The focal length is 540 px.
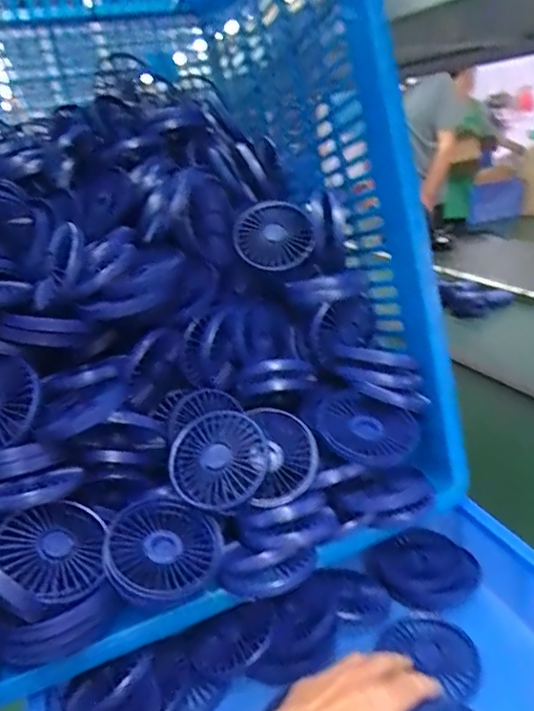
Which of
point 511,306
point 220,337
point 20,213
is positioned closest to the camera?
point 20,213

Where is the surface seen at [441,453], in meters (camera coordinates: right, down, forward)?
(0.171, 0.096, 0.530)

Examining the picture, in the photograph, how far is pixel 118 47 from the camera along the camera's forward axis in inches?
29.44

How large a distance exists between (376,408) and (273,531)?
0.15 m

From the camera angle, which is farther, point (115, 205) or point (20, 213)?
point (115, 205)

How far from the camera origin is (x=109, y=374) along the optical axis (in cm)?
49.1

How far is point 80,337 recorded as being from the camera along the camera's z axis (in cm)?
47.6

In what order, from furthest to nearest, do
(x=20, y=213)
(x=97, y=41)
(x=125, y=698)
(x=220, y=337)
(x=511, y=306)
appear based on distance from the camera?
(x=511, y=306) → (x=97, y=41) → (x=220, y=337) → (x=20, y=213) → (x=125, y=698)

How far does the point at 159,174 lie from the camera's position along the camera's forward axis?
0.59 m

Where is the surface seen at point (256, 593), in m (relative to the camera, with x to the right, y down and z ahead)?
(-0.008, 0.194, 0.441)

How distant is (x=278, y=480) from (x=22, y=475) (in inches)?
8.34

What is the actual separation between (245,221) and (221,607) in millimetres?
386

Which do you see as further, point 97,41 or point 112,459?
point 97,41

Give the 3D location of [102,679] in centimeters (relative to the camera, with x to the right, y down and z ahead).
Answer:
(-14.0, 27.5, 46.0)

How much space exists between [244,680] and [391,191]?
18.28 inches

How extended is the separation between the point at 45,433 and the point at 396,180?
15.16 inches

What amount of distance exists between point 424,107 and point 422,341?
2.13 metres

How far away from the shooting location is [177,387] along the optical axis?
0.56 metres

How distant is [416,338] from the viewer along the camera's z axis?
52.7 cm

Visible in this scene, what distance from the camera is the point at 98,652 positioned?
42.6cm

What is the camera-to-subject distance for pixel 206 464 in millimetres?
462

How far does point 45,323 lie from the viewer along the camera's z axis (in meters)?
0.45

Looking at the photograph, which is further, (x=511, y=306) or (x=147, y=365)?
(x=511, y=306)
